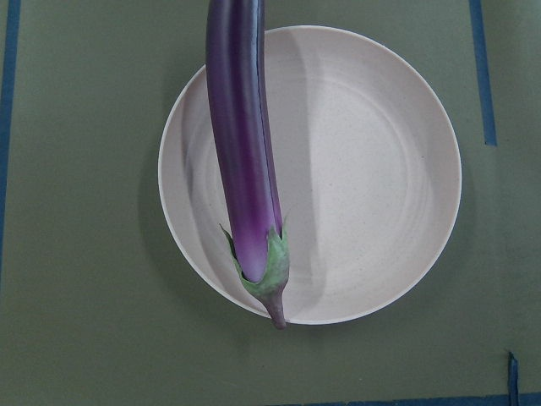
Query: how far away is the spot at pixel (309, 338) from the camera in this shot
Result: The camera is 12.0 inches from the spot at pixel (309, 338).
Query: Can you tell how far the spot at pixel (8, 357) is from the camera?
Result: I'd estimate 11.6 inches.
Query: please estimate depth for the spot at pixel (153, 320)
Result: Looks like 11.9 inches.
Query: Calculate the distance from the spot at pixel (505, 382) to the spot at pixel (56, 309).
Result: I get 13.9 inches.
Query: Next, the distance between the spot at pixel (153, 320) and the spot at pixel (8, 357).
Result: The distance is about 4.4 inches.
